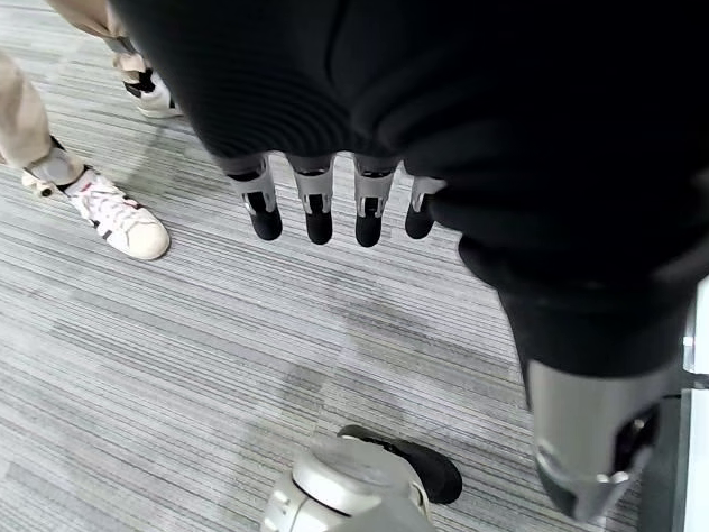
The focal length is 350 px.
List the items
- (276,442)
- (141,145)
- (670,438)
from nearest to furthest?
(670,438)
(276,442)
(141,145)

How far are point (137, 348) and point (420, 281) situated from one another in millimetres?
500

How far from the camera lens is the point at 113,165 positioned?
29.85 inches

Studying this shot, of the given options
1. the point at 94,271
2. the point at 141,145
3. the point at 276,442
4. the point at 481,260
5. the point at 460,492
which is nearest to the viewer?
the point at 481,260

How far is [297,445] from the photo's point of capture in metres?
0.52

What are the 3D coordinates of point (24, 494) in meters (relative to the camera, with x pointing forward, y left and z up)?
(0.521, 0.510, -0.353)

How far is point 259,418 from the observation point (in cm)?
54.1

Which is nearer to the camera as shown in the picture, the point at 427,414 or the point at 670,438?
the point at 670,438

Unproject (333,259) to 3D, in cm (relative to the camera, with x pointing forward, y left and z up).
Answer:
(63.8, 3.8, 1.1)

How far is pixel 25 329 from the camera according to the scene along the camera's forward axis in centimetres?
62.8

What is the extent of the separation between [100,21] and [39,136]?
9.55 inches

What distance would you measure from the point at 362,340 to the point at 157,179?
53.9 cm

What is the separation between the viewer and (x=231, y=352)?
0.58 meters

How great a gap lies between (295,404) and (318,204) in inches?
17.10

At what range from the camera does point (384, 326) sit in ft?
1.91

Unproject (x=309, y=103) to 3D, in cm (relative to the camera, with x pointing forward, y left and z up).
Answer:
(7.2, 0.9, 3.2)

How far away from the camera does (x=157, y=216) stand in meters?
0.70

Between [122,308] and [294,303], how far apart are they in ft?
1.01

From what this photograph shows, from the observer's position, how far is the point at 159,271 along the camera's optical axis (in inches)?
25.79

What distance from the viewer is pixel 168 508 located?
19.78 inches

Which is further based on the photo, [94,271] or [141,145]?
[141,145]

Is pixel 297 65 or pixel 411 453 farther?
pixel 411 453

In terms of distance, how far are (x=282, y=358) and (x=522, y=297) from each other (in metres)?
0.56
